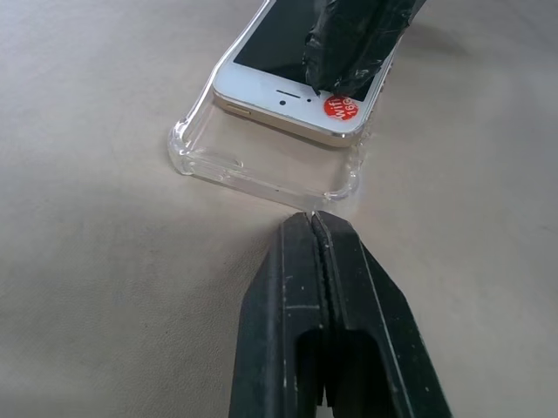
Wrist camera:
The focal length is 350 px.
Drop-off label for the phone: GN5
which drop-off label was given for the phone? The phone's drop-off label is GN5.
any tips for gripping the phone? Hold it gently by its side edges and avoid pressing on the glass screen.
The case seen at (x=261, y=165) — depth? 10.9 cm
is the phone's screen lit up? No, the visible part of the screen is dark.
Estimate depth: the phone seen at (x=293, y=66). 11.9 cm
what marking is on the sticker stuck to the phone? It has white lettering on a red background.
